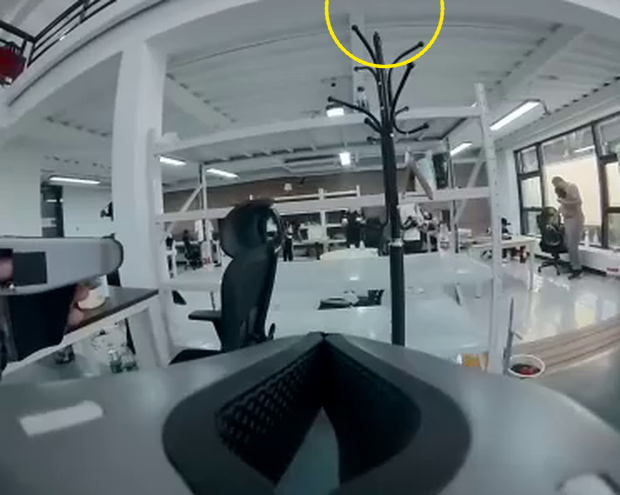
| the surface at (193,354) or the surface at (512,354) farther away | the surface at (512,354) |
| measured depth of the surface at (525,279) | 3.35 m |
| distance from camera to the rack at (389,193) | 0.79 m |
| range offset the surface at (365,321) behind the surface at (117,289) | 0.43 m |
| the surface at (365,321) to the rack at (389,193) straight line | 1.10 m |
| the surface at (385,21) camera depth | 1.44 m |
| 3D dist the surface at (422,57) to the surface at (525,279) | 3.76 m |
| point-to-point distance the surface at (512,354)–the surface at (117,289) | 2.73 m |
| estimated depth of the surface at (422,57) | 1.92 m |
